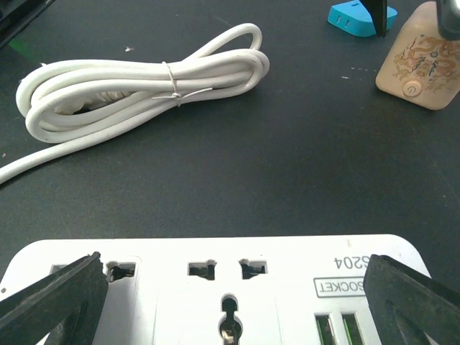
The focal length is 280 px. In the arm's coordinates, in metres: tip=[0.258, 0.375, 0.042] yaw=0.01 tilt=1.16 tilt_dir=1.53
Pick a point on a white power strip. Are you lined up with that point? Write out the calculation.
White power strip: pixel (165, 305)
Spot straight below the gripper: (232, 280)
Offset right in the picture ≈ -0.023 m
Offset up in the picture ≈ -0.010 m
Picture right, in the arm's axes = (cos(yaw), sin(yaw)) = (cos(0.01), sin(0.01)) = (1.000, 0.010)
Picture up, in the arm's axes = (-sin(yaw), cos(yaw)) = (-0.010, 1.000)
Move = offset right · picture right + offset up · picture up = -0.023 · (1.000, 0.010) + (-0.010) · (-0.010, 1.000) = (-0.023, -0.010) m
New position = tip + move = (0.258, 0.375) + (-0.023, -0.010) = (0.235, 0.365) m
Length of the move = √((-0.023)² + (-0.010)²) = 0.025 m
Lined up (within 0.02 m)? 0.025 ≥ 0.02, so no
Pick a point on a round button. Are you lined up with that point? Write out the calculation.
Round button: pixel (412, 88)
Spot straight below the gripper: (232, 280)
Offset right in the picture ≈ 0.144 m
Offset up in the picture ≈ 0.157 m
Picture right, in the arm's axes = (cos(yaw), sin(yaw)) = (cos(0.01), sin(0.01)) = (1.000, 0.010)
Picture up, in the arm's axes = (-sin(yaw), cos(yaw)) = (-0.010, 1.000)
Move = offset right · picture right + offset up · picture up = 0.144 · (1.000, 0.010) + 0.157 · (-0.010, 1.000) = (0.142, 0.158) m
New position = tip + move = (0.258, 0.375) + (0.142, 0.158) = (0.400, 0.533) m
Length of the move = √(0.142² + 0.158²) = 0.212 m
Lined up (within 0.02 m)? 0.212 ≥ 0.02, so no
